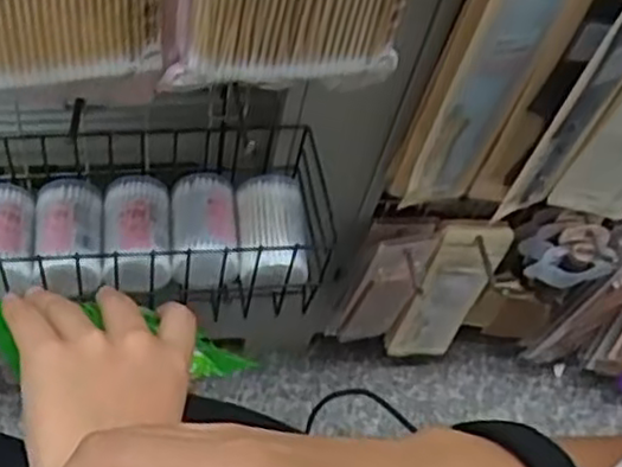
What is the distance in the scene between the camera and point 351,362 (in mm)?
954

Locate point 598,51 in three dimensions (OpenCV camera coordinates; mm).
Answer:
(191, -123, 570)

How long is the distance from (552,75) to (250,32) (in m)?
0.291

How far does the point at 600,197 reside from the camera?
706 mm

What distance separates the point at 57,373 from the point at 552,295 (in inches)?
23.39

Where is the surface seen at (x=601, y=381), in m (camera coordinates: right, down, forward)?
(0.333, 0.172, 0.987)

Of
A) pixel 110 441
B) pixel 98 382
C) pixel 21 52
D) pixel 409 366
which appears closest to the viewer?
pixel 110 441

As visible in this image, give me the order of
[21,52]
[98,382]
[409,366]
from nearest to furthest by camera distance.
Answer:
[98,382], [21,52], [409,366]

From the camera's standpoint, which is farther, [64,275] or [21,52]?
[64,275]

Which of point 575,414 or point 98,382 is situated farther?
point 575,414

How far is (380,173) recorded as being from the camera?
70.1cm

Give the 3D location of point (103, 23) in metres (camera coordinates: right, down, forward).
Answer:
(-0.104, -0.105, 0.391)

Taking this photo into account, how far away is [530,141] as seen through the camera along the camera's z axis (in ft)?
2.189

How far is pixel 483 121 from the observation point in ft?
2.058

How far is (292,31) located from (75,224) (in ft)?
0.886

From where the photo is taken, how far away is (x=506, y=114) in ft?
2.072

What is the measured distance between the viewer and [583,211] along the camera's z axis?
73.8 cm

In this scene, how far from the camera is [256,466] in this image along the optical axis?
0.247 metres

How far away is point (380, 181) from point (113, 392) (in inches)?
16.80

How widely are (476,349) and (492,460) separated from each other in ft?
2.253

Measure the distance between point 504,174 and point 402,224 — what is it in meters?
0.108

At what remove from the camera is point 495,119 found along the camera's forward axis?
2.073 feet
